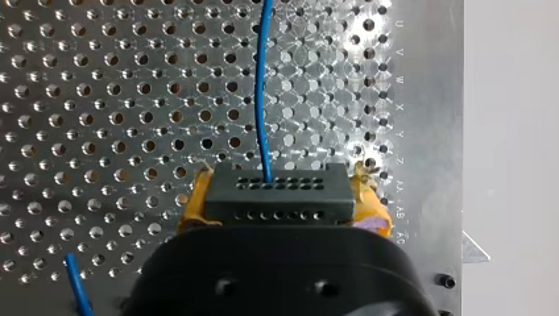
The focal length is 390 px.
> From the camera, how far is the spot at x=535, y=149? A rough figure will do.
Roughly 31 cm from the viewpoint.
> need distance the spot at x=419, y=165 to the spot at x=390, y=157
A rough figure will do.
Roughly 2 cm.
> Let me know the depth of the spot at x=406, y=244. A rough figure will do.
Around 30 cm.
> The spot at x=456, y=74 is how far from the camera? A rough figure will do.
It's 29 cm away.
> What is the distance between the camera and the spot at x=446, y=220? A rough figure will do.
I'd estimate 30 cm.
> Find the distance between the spot at x=66, y=132 and the spot at x=446, y=220. A rough figure will do.
28 cm
